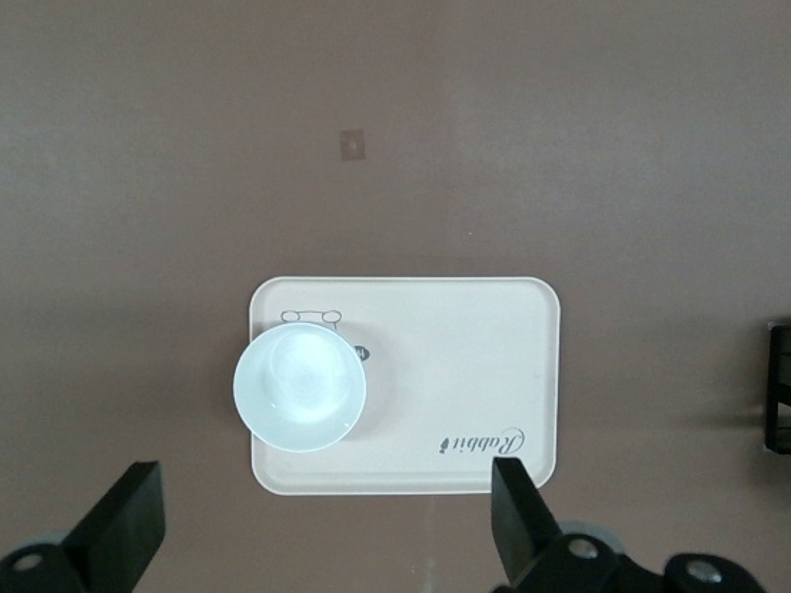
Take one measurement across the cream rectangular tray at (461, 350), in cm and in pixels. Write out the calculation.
True span ≈ 21.9 cm
Edges: (404, 279), (404, 493)
Apparent span = 493 - 279 = 214 px
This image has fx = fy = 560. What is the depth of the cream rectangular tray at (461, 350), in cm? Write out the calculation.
Distance = focal length × true span / apparent span = 560 × 21.9 / 214 = 57.3 cm
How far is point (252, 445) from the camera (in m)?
0.556
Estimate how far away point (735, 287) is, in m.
0.560
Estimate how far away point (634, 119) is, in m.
0.547
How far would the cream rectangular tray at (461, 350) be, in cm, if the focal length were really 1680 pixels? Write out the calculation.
Distance = focal length × true span / apparent span = 1680 × 21.9 / 214 = 171.9 cm
